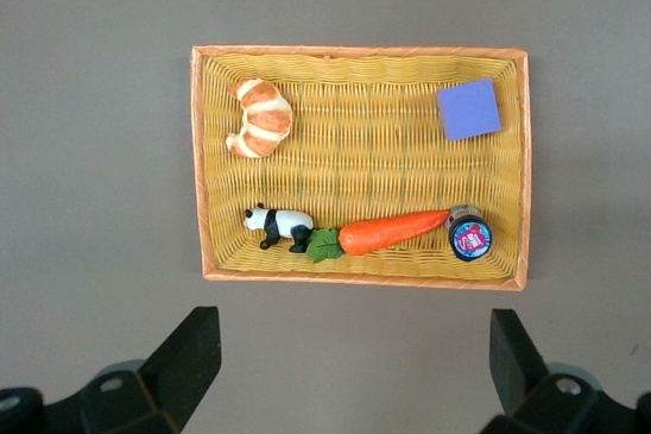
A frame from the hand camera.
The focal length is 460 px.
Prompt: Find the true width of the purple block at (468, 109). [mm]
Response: 65 millimeters

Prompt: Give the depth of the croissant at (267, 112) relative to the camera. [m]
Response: 0.554 meters

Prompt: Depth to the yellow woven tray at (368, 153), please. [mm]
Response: 601 millimeters

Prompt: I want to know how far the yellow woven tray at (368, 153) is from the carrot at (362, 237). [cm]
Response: 10.7 centimeters

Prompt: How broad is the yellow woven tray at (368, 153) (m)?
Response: 0.277 meters

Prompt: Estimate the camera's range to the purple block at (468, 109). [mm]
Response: 528 millimeters

